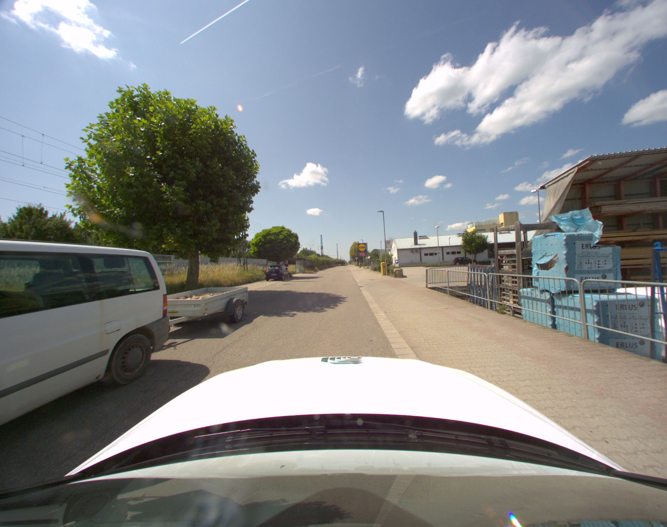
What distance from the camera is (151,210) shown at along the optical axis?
32.6 feet

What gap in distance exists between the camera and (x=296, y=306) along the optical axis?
891 cm

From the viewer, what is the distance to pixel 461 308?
7.34 metres

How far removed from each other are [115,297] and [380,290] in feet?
35.7

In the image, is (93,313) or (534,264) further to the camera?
(534,264)

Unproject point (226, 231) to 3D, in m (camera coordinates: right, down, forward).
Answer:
(-5.62, -1.51, 12.54)

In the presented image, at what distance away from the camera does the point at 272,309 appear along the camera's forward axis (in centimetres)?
843

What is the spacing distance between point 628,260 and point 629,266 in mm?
267

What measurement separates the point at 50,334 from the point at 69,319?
20 centimetres

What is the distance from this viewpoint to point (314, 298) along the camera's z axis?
10864 mm

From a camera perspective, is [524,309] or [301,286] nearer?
[524,309]

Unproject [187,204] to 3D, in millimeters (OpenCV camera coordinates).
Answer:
(-5890, -2215, 9768)

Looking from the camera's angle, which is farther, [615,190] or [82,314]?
[615,190]

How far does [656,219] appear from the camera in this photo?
456 inches

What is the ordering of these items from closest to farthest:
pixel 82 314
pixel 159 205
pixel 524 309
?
1. pixel 82 314
2. pixel 524 309
3. pixel 159 205

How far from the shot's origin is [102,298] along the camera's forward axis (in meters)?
2.99

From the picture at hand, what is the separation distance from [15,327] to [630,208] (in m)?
17.9

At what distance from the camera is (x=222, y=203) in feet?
38.8

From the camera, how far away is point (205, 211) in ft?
35.6

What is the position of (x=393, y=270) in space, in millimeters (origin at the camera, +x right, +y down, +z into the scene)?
(5010, 717, 22581)

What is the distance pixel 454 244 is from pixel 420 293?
5190cm

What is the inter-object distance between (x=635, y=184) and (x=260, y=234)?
2727 cm

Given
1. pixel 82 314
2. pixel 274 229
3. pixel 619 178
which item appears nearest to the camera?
pixel 82 314
